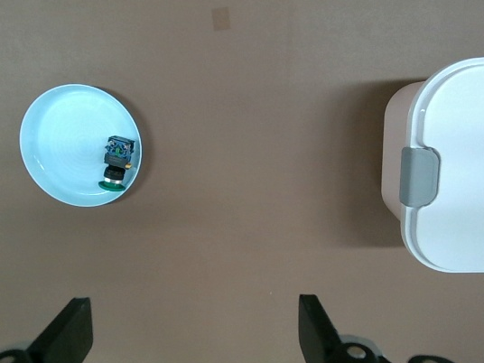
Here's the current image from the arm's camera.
Operator: Sanity check: how long is the grey latch really (centimeters)? Answer in JSON.
Robot: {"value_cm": 6.2}
Operator: Need the closer of the light blue plate and the grey latch to the camera. Answer in JSON.
Robot: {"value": "grey latch"}
